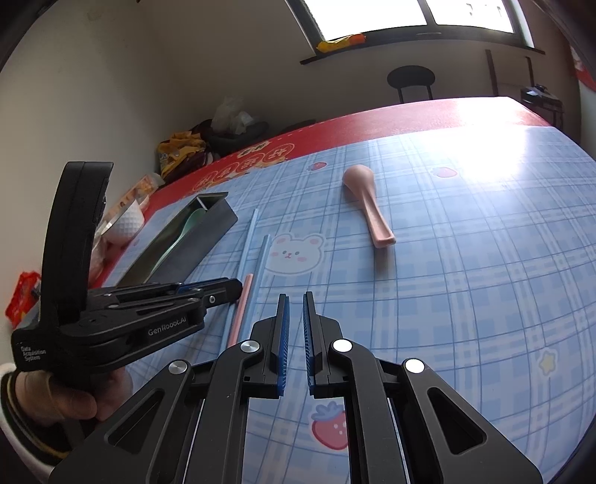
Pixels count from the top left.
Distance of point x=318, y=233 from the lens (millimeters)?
About 218 millimeters.

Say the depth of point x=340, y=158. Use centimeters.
About 31.6 centimeters.

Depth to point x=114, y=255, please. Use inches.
About 19.9 inches.

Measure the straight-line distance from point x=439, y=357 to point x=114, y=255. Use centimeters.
About 71.7 centimeters.

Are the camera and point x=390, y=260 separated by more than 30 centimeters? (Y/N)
N.

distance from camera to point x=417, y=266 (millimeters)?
About 147 millimeters.

